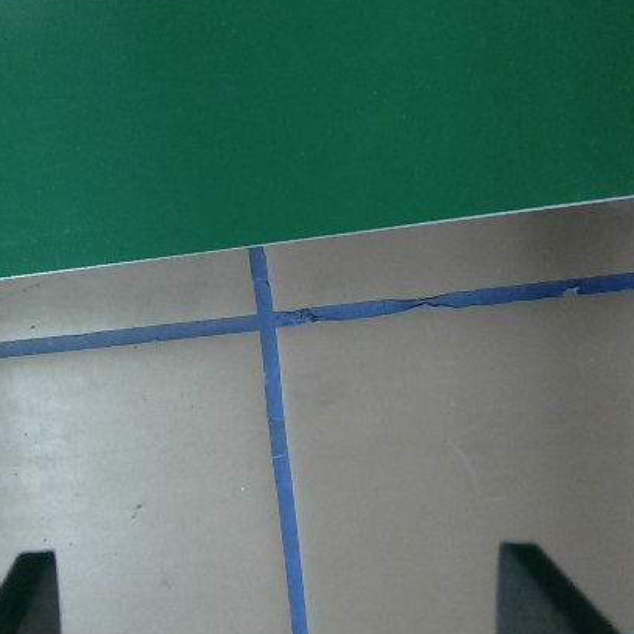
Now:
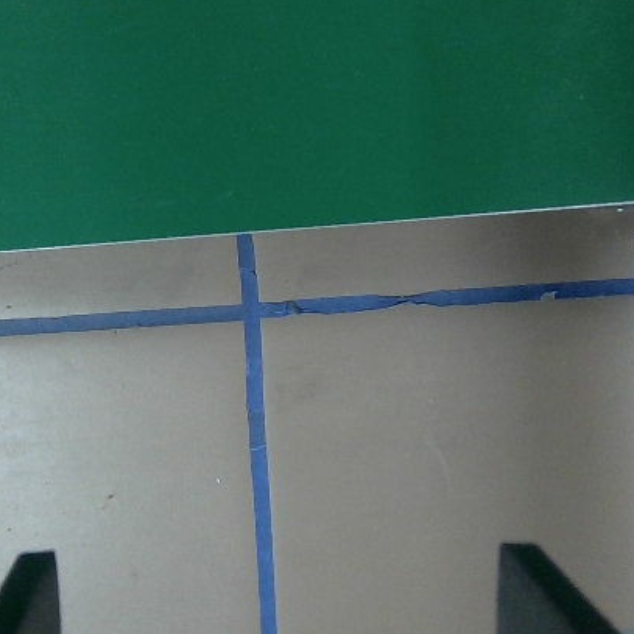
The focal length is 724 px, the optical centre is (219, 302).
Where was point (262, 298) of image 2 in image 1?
[276, 307]
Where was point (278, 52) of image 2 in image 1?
[270, 66]
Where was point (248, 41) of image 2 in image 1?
[240, 58]
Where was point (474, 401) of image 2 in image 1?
[498, 402]
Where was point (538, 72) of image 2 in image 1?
[537, 68]
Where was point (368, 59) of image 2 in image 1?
[361, 68]
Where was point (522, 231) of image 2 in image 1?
[539, 227]
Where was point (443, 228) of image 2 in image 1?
[456, 228]
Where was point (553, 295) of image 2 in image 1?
[576, 291]
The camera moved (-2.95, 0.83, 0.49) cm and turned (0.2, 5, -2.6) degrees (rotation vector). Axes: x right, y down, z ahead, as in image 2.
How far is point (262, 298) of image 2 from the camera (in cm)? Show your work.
Match in image 1: (276, 307)
Lens distortion: small
Corrected for the turn = (276, 307) rotated by (-0.2, -5, 2.6) degrees = (212, 311)
Shift in x = 212 - 262 = -50 px
Pixels from centre = 212 - 219 = -7 px
Depth = (focal length * move right - pixels from centre * move ahead) / shift = (724 * (-2.95) - (-7) * 0.49) / (-50) = (-2135.8 - (-3.43)) / (-50) = -2132.37 / (-50) = 42.6 cm
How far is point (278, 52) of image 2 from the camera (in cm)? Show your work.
Match in image 1: (270, 66)
Lens distortion: small
Corrected for the turn = (270, 66) rotated by (-0.2, -5, 2.6) degrees = (217, 71)
Shift in x = 217 - 278 = -61 px
Pixels from centre = 217 - 219 = -2 px
Depth = (focal length * move right - pixels from centre * move ahead) / shift = (724 * (-2.95) - (-2) * 0.49) / (-61) = (-2135.8 - (-0.98)) / (-61) = -2134.82 / (-61) = 35.0 cm
